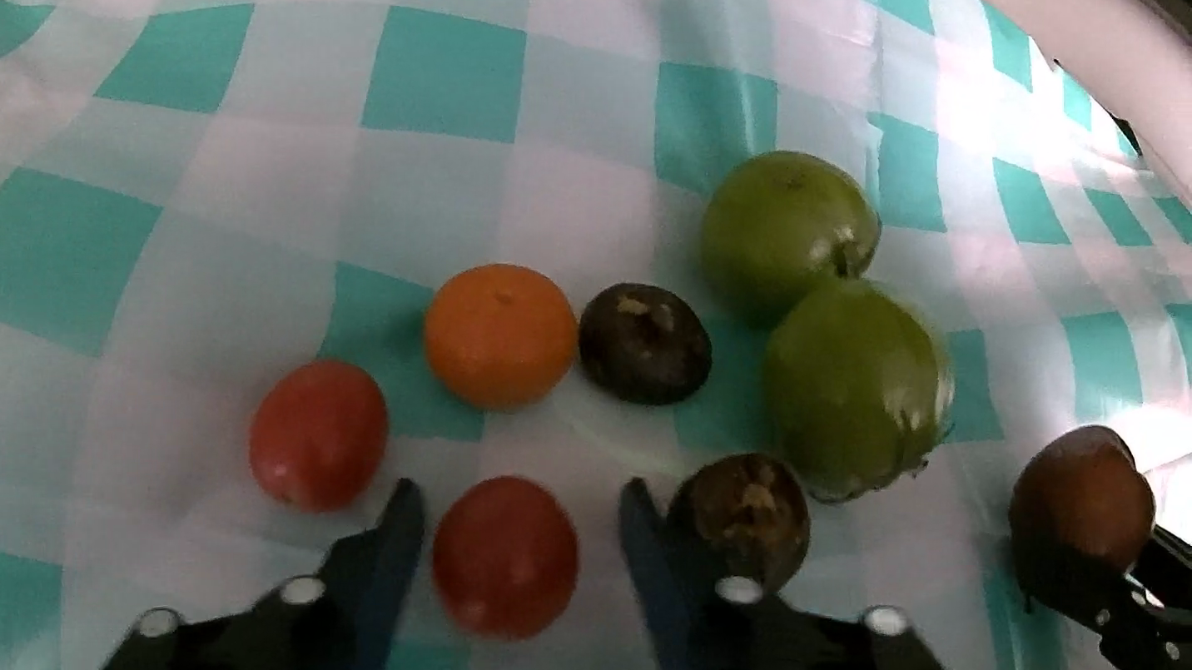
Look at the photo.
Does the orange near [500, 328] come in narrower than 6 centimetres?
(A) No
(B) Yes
(B)
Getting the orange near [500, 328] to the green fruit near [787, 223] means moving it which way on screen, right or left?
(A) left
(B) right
(B)
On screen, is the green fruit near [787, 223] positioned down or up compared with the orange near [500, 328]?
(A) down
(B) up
(B)
